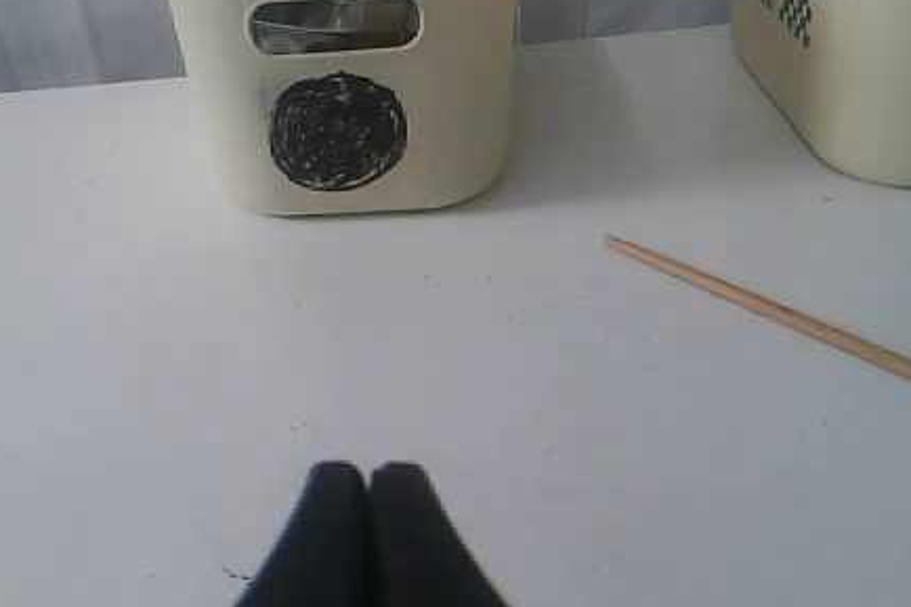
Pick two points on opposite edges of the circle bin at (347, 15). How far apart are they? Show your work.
Physical size: about 15.6 cm
Edges: (177, 27), (514, 13)
Size in pixels = sqrt((514 - 177)^2 + (27 - 13)^2) = 337 px
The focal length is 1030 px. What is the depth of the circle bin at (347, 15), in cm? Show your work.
Distance = focal length * physical size / size in pixels = 1030 * 15.6 / 337 = 47.7 cm
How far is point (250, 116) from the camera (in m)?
0.493
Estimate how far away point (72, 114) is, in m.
0.679
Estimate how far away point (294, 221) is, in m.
0.534
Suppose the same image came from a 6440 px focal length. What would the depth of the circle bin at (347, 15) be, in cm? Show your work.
Distance = focal length * physical size / size in pixels = 6440 * 15.6 / 337 = 298.1 cm
